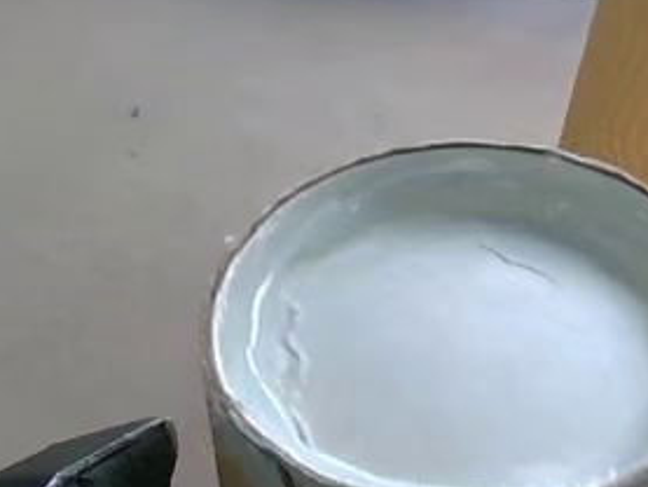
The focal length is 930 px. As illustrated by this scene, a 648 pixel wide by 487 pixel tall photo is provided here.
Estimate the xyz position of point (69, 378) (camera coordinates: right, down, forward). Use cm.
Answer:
(-5.4, 2.9, 20.2)

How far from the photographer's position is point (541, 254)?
108 millimetres

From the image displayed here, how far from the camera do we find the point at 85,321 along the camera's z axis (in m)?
0.215

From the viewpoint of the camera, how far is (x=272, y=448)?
3.36 inches

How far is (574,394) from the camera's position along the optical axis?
91 millimetres

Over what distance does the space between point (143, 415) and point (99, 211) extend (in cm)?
7.3

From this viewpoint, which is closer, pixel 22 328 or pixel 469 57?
pixel 22 328

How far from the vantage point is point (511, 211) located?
113 millimetres

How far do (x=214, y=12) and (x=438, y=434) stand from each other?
0.264 metres

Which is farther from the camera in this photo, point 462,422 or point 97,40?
point 97,40

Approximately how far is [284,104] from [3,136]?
0.263ft

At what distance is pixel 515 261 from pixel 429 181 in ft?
0.051

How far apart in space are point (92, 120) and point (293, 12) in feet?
0.281

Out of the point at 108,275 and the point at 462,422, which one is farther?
the point at 108,275

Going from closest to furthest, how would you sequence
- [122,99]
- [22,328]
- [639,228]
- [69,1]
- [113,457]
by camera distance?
[113,457]
[639,228]
[22,328]
[122,99]
[69,1]

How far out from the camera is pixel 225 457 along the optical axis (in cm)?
9.4

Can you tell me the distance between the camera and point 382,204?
11.4cm

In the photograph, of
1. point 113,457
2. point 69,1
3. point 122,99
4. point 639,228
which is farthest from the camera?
point 69,1

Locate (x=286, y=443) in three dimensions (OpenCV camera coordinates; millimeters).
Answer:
(-3, 19, 86)

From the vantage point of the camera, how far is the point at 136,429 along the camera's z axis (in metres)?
0.092

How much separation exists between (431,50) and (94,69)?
106mm

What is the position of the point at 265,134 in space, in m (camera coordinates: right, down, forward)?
(-0.016, -0.030, 0.270)

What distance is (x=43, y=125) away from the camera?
279mm
